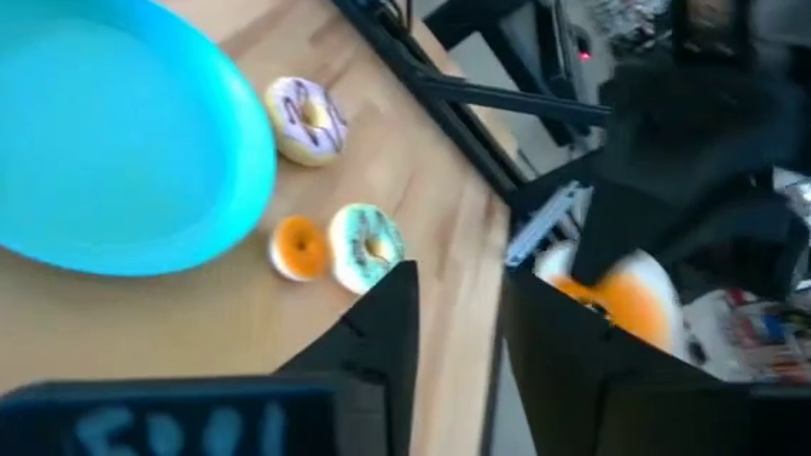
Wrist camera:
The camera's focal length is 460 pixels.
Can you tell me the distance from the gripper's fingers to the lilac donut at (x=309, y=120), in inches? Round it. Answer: 13
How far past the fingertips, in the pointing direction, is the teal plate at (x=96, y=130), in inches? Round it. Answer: 7
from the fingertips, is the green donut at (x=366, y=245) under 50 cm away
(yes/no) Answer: yes
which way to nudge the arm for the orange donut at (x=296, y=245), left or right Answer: left
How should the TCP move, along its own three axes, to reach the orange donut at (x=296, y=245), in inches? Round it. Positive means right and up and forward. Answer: [-4, -4, 9]
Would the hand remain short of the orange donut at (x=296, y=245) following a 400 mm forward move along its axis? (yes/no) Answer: no
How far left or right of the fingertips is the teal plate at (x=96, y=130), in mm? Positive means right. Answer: -216
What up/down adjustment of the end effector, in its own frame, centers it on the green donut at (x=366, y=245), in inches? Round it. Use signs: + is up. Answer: -4
